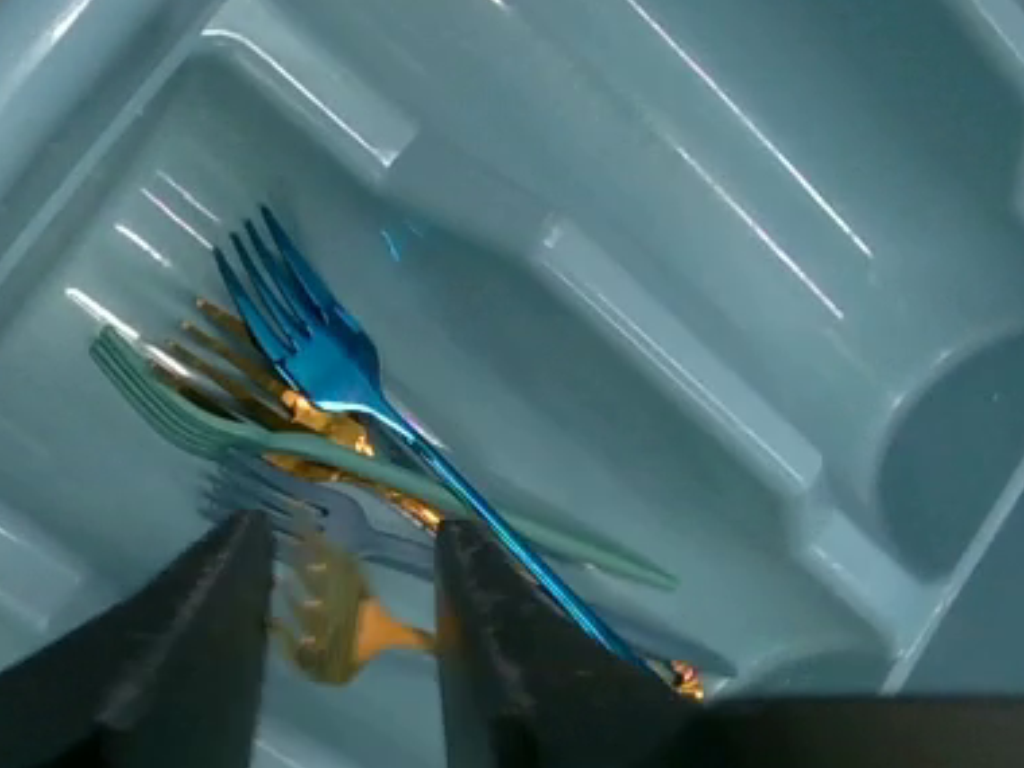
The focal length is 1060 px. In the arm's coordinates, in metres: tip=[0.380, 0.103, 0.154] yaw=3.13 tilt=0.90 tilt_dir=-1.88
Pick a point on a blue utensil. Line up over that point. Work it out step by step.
Blue utensil: pixel (308, 335)
Going straight down, the gripper lands at: (193, 466)
Error right in the picture ≈ 0.027 m
Error up in the picture ≈ 0.033 m
Picture right, in the arm's axes = (cos(yaw), sin(yaw)) = (cos(3.13), sin(3.13)) = (-1.000, 0.012)
Picture up, in the arm's axes = (-sin(yaw), cos(yaw)) = (-0.012, -1.000)
Move = error right · picture right + error up · picture up = 0.027 · (-1.000, 0.012) + 0.033 · (-0.012, -1.000) = (-0.027, -0.033) m
Target = tip + move = (0.380, 0.103) + (-0.027, -0.033) = (0.353, 0.070) m
Length of the move = √((-0.027)² + (-0.033)²) = 0.043 m
Lined up before moving (within 0.02 m)? 0.043 ≥ 0.02, so no
